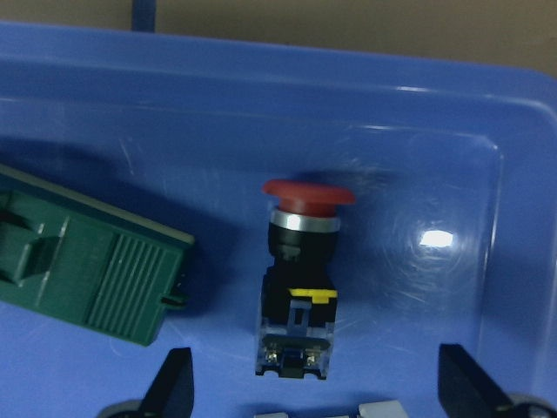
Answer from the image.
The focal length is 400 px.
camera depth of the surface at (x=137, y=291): 16 centimeters
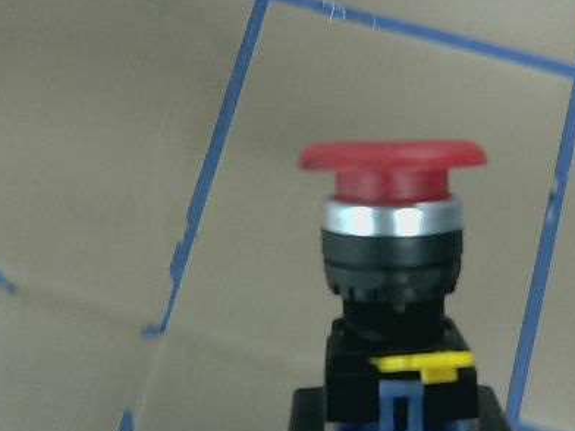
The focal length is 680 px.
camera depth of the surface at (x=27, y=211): 48 centimeters
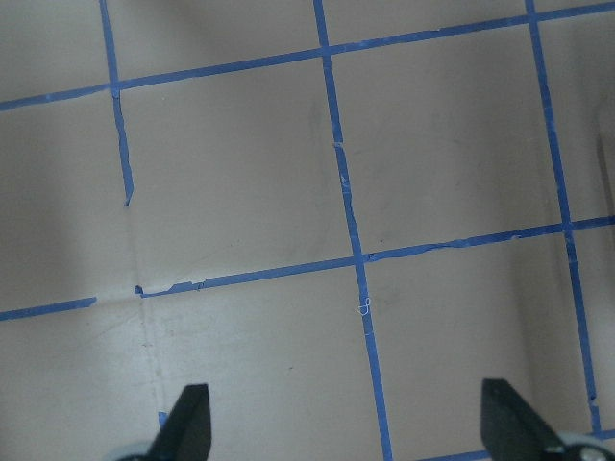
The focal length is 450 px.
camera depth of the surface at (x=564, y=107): 50 centimeters
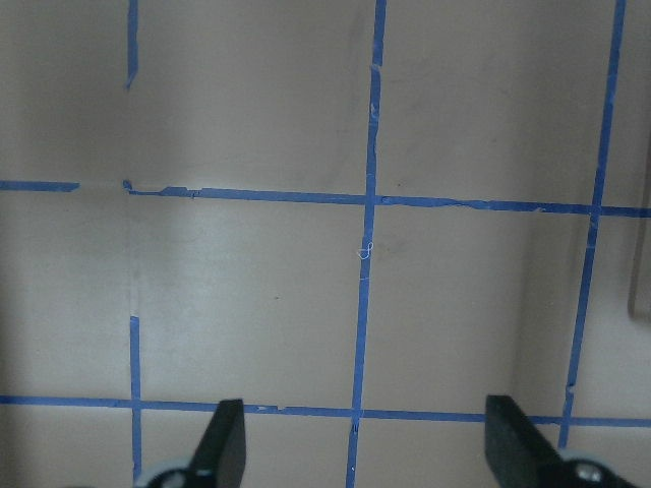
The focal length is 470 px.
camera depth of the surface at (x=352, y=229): 50 centimeters
